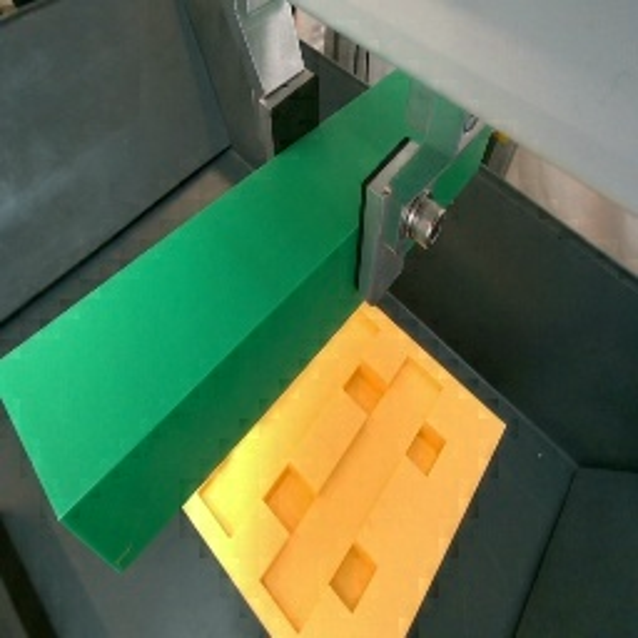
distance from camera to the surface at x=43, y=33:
0.436 meters.
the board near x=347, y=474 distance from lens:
0.335 meters.
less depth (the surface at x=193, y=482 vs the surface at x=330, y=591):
The surface at x=193, y=482.
